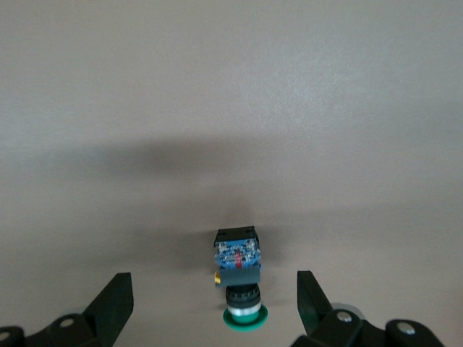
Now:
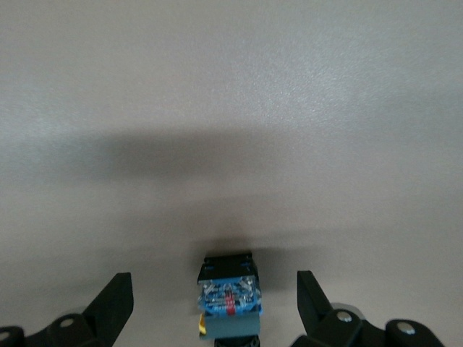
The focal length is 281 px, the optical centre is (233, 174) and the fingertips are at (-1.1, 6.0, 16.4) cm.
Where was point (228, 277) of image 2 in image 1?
[237, 240]
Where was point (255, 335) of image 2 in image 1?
[255, 283]
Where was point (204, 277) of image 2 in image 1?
[219, 239]
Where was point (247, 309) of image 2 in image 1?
[251, 264]
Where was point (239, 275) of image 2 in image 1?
[245, 238]
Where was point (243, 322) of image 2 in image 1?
[247, 274]
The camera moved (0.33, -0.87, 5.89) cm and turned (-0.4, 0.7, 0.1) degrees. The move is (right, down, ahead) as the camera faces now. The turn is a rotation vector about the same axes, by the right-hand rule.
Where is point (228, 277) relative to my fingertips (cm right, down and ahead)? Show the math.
Same point in image 1: (237, 240)
Lens distortion: small
With the camera's turn undone = (237, 240) rotated by (0.4, -0.7, -0.1) degrees = (234, 238)
Disparity in y = 238 - 277 = -39 px
Pixels from centre = 238 - 174 = 64 px
Depth = (focal length * move down - pixels from centre * move ahead) / disparity = (281 * (-0.87) - 64 * 5.89) / (-39) = (-244.47 - 376.96) / (-39) = -621.43 / (-39) = 15.9 cm
Right of the camera = (x - centre x) * depth / focal length = (228 - 233) * 15.9 / 281 = -0.3 cm
Down from the camera = (y - centre y) * depth / focal length = (277 - 174) * 15.9 / 281 = 5.8 cm
From the fingertips = (right, down, depth) - fingertips = (-0.3, 5.8, 15.9) - (-1.1, 6.0, 16.4) = (0.8, -0.2, -0.5) cm
Between the fingers? yes
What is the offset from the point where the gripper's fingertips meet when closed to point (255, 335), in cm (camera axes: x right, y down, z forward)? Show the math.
Same point in image 1: (255, 283)
Lens distortion: small
With the camera's turn undone = (255, 283) rotated by (0.4, -0.7, -0.1) degrees = (252, 281)
Disparity in y = 281 - 335 = -54 px
Pixels from centre = 281 - 174 = 107 px
Depth = (focal length * move down - pixels from centre * move ahead) / disparity = (281 * (-0.87) - 107 * 5.89) / (-54) = (-244.47 - 630.23) / (-54) = -874.7 / (-54) = 16.2 cm
Right of the camera = (x - centre x) * depth / focal length = (255 - 233) * 16.2 / 281 = 1.3 cm
Down from the camera = (y - centre y) * depth / focal length = (335 - 174) * 16.2 / 281 = 9.3 cm
From the fingertips = (right, down, depth) - fingertips = (1.3, 9.3, 16.2) - (-1.1, 6.0, 16.4) = (2.4, 3.3, -0.2) cm
Between the fingers? no
